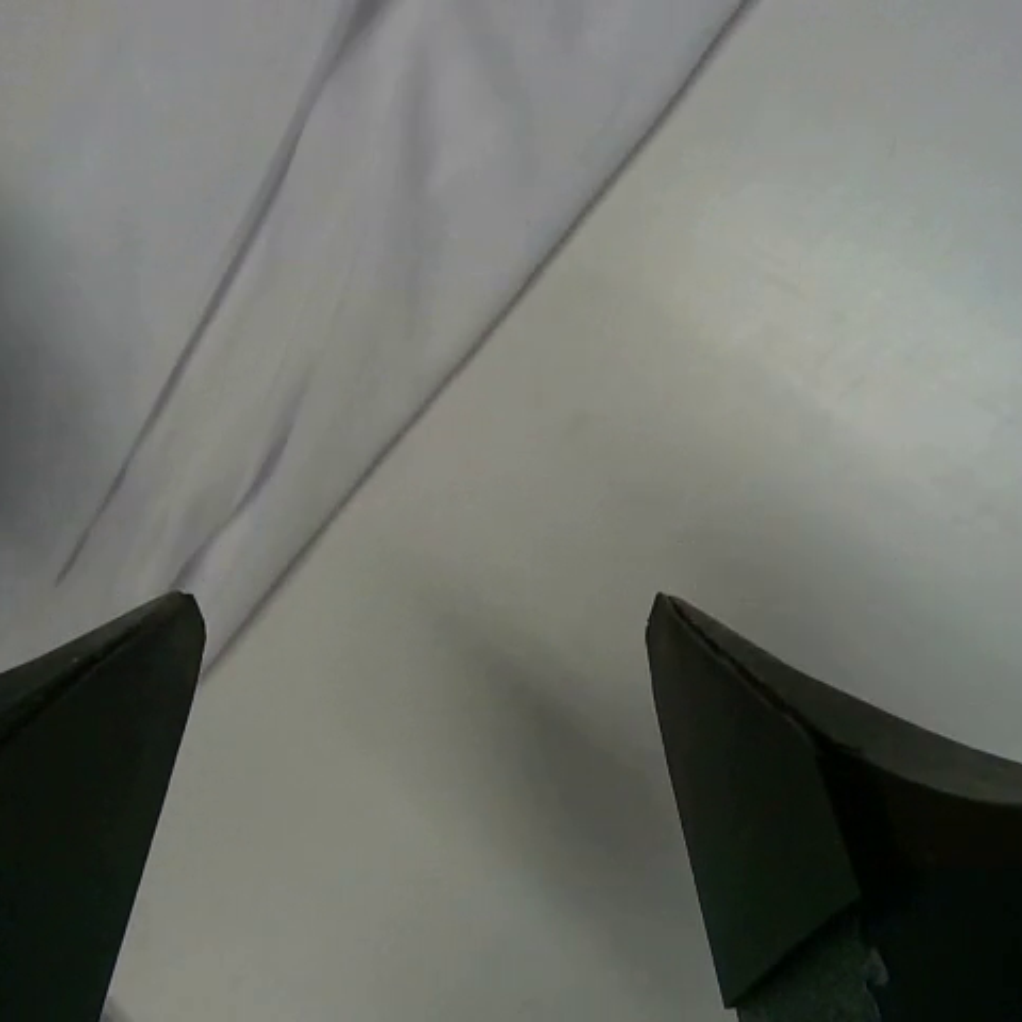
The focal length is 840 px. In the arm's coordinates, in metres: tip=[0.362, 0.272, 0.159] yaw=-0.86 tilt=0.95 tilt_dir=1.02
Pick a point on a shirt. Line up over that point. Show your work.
Shirt: at (416, 213)
Spot straight below the gripper: (608, 575)
Offset right in the picture ≈ -0.071 m
Offset up in the picture ≈ 0.130 m
Picture right, in the arm's axes = (cos(yaw), sin(yaw)) = (cos(-0.86), sin(-0.86)) = (0.652, -0.758)
Picture up, in the arm's axes = (-sin(yaw), cos(yaw)) = (0.758, 0.652)
Move = offset right * picture right + offset up * picture up = -0.071 * (0.652, -0.758) + 0.130 * (0.758, 0.652) = (0.052, 0.139) m
New position = tip + move = (0.362, 0.272) + (0.052, 0.139) = (0.414, 0.411) m
Length of the move = sqrt(0.052^2 + 0.139^2) = 0.148 m
Lined up already (within 0.02 m)? 0.148 >= 0.02, so no
